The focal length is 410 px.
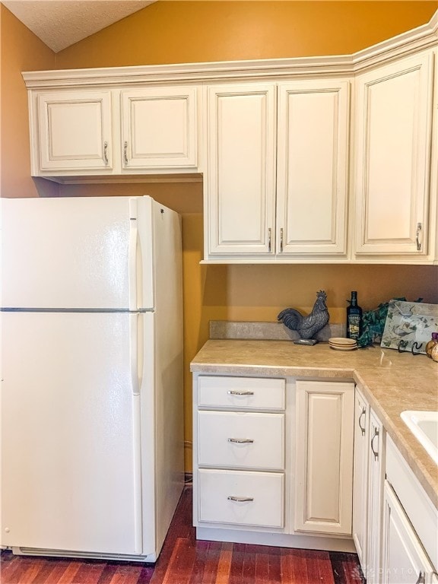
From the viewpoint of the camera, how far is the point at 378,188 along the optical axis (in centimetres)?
195

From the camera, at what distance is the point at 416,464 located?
103cm

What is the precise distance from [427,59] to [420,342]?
1313 mm

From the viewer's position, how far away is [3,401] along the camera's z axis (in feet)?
6.06

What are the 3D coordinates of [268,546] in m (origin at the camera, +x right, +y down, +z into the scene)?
(0.24, 1.27, 2.02)

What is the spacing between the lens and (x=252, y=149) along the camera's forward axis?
2074 millimetres

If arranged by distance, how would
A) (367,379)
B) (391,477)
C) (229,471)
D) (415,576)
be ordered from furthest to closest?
(229,471) → (367,379) → (391,477) → (415,576)

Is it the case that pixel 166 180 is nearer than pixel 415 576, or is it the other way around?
pixel 415 576

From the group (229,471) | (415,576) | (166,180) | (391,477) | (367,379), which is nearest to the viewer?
(415,576)

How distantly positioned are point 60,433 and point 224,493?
83 cm

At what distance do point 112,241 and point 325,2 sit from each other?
1.77 meters

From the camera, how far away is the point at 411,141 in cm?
184

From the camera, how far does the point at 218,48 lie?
7.55 feet

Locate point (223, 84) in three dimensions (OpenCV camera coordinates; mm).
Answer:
(21, -1069, 2082)

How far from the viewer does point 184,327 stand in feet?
8.21

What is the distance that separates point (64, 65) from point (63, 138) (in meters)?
0.56

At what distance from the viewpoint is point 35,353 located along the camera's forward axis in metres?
1.82

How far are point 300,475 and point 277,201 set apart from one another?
1347 mm

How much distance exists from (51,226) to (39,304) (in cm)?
35

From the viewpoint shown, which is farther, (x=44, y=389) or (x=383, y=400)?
(x=44, y=389)

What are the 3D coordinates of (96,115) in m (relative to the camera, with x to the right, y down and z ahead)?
(-0.65, -0.95, 2.17)

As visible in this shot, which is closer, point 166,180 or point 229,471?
point 229,471

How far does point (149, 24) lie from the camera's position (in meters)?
2.35
